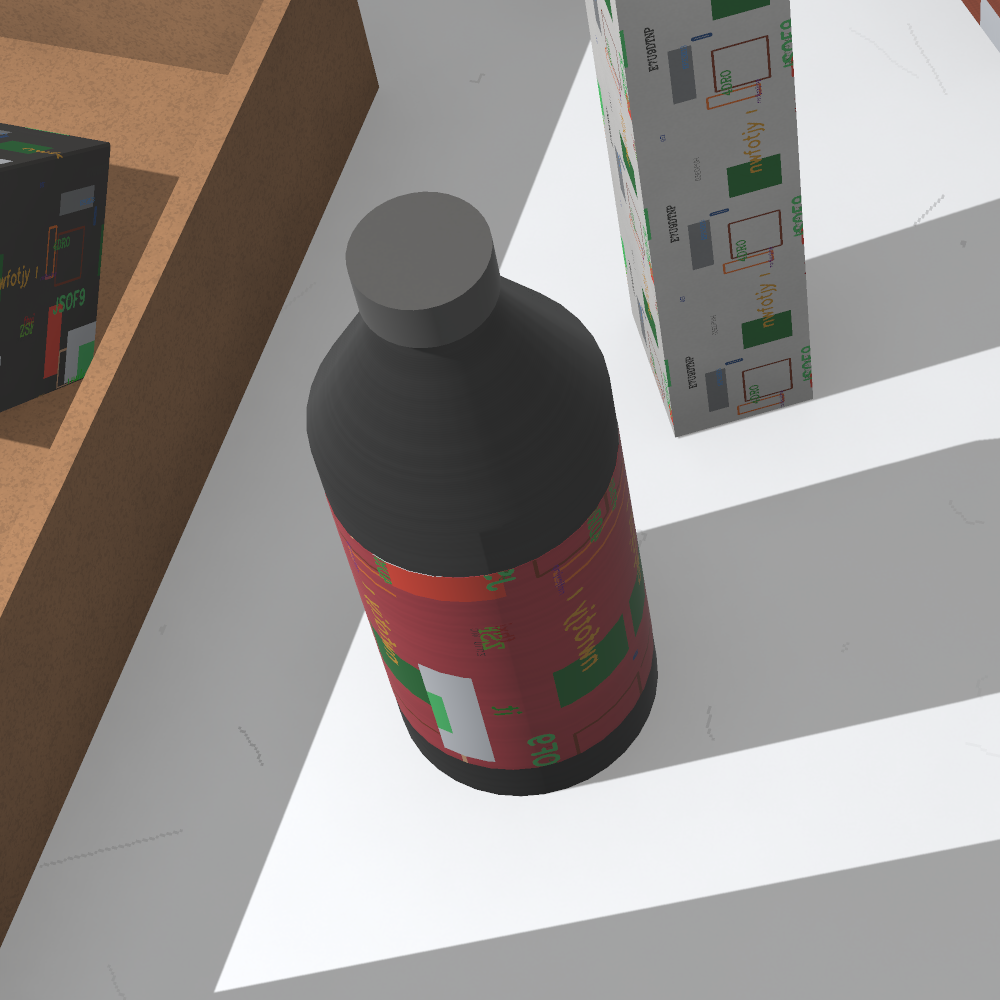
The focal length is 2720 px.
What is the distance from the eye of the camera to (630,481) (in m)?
0.727

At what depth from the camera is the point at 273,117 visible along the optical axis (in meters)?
0.739

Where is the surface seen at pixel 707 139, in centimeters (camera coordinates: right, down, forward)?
(4.8, -8.4, 63.4)

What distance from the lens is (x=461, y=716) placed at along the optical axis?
0.649m

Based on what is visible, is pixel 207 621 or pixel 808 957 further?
pixel 207 621

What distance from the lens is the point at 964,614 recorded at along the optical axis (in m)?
0.692

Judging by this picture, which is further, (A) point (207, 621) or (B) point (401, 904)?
(A) point (207, 621)

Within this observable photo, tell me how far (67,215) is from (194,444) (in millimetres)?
70

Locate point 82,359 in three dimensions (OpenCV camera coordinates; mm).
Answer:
(-116, -39, 757)

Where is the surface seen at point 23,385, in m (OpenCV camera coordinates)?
(-0.127, -0.031, 0.725)

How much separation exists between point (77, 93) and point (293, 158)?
0.100 m

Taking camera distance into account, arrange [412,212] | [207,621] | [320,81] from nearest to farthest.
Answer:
[412,212] → [207,621] → [320,81]

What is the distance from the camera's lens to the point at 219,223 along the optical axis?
0.718 meters

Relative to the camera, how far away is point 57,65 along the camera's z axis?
32.73 inches

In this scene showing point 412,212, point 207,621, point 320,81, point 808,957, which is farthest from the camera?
point 320,81

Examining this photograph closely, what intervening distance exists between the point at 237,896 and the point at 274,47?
0.227 metres

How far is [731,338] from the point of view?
70.1cm

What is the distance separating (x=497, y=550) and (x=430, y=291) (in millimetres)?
68

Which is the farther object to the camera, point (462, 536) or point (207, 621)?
point (207, 621)

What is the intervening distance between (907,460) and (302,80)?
0.197 metres

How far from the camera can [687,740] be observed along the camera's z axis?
26.91 inches

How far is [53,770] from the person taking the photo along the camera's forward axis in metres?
0.687

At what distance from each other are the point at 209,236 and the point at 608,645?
0.534ft
